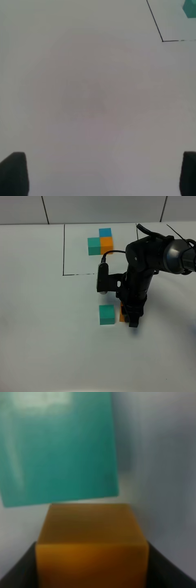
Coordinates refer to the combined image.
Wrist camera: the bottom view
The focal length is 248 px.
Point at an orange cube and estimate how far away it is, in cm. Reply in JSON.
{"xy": [92, 543], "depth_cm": 9.9}
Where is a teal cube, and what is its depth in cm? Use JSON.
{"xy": [53, 449], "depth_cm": 8.8}
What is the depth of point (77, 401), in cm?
8.4
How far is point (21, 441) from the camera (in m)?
0.09
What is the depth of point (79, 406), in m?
0.09
